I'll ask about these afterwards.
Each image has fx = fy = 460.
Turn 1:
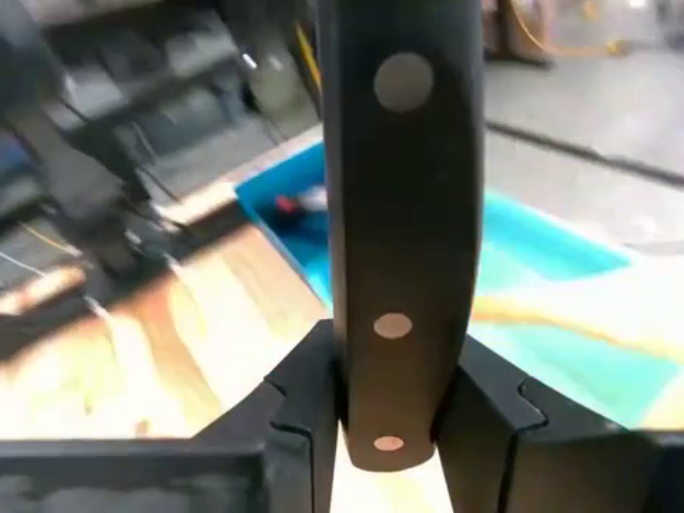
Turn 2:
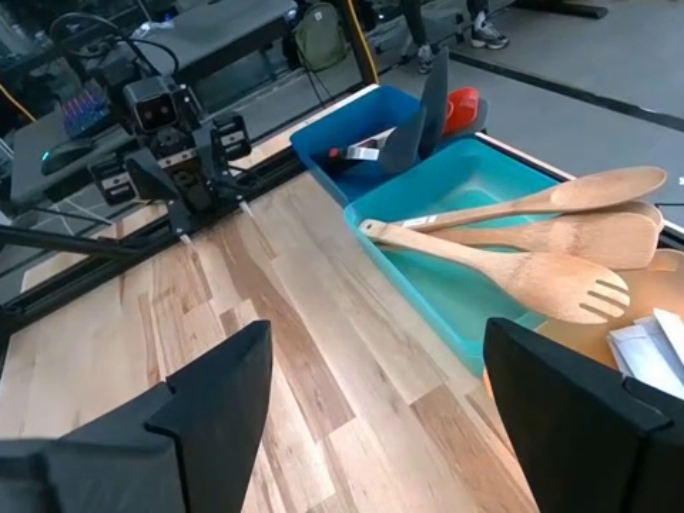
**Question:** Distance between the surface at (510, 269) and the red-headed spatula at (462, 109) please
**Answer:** 264 millimeters.

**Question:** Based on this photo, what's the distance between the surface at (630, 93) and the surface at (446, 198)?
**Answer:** 1893 millimeters.

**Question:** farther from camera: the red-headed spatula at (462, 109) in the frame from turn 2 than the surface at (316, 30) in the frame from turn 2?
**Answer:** Nope.

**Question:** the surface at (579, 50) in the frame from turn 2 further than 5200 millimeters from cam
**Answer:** Nope.

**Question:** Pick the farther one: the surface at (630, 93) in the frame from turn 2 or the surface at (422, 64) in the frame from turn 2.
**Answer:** The surface at (422, 64) in the frame from turn 2.

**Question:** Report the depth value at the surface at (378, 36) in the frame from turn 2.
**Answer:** 3253 millimeters.

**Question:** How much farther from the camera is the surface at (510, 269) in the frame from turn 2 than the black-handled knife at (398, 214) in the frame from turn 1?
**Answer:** 323 millimeters.

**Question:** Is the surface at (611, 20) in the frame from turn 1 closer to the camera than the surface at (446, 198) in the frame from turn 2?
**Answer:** Nope.

